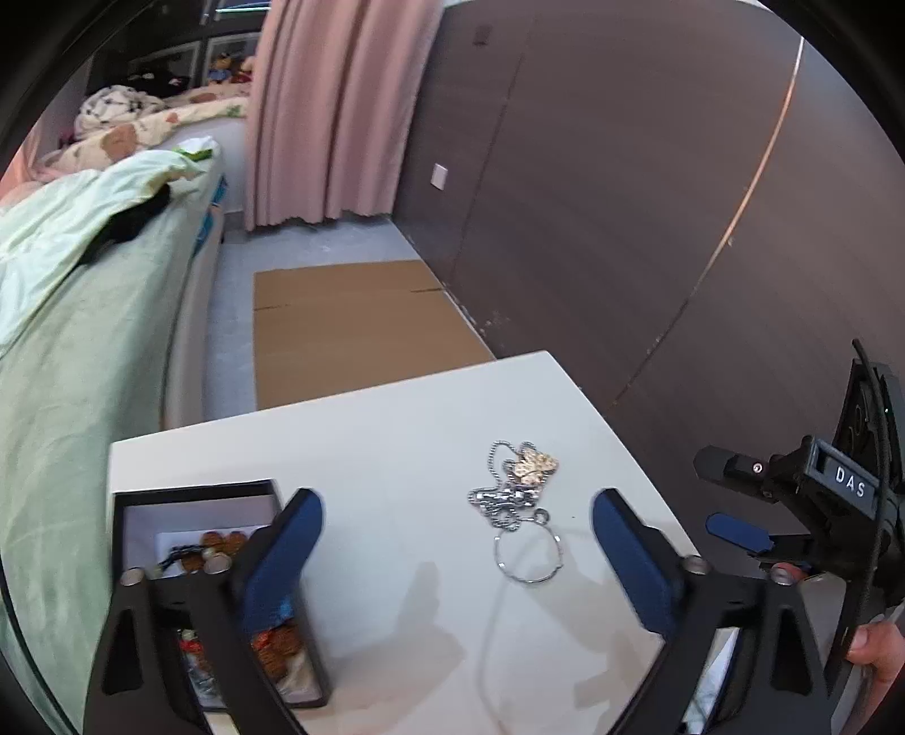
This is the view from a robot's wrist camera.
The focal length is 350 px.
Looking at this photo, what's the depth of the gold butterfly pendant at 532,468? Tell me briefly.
The estimated depth of the gold butterfly pendant at 532,468 from the camera is 26.5 cm.
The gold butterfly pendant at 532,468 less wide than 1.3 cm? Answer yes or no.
no
